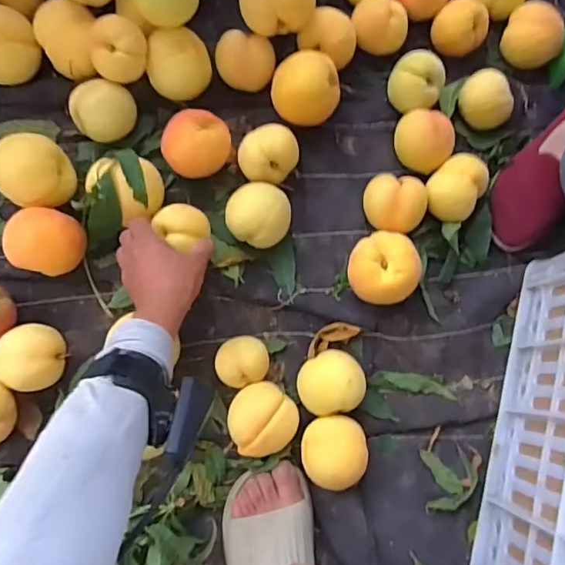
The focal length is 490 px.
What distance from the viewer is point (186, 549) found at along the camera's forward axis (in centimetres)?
51.0

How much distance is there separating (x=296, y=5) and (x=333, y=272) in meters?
0.301

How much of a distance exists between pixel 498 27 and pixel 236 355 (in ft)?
1.757

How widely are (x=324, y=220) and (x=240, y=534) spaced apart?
364mm

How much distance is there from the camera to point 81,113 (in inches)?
22.00

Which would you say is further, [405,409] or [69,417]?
[405,409]

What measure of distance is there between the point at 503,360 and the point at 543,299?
0.088m

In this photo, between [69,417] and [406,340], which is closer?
[69,417]

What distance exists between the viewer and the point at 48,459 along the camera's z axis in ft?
0.936

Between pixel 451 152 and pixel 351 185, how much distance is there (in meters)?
0.125

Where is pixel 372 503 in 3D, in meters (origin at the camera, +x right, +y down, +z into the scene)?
(0.101, 0.245, 0.532)

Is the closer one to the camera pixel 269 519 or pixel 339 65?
pixel 269 519

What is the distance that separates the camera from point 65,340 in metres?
0.564

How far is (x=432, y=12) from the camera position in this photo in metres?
0.612

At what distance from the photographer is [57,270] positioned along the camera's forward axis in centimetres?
54.3

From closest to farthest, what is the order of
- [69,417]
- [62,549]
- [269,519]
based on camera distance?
1. [62,549]
2. [69,417]
3. [269,519]

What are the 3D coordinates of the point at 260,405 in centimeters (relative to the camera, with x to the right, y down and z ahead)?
(-2.3, 13.3, 52.8)

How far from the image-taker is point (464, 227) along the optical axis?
59.0 cm

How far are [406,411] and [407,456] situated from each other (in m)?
0.052

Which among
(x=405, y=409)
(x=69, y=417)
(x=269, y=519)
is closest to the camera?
(x=69, y=417)

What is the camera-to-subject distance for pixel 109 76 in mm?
557

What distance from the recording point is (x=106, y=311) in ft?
1.887

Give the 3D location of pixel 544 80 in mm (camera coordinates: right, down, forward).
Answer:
(351, -270, 635)
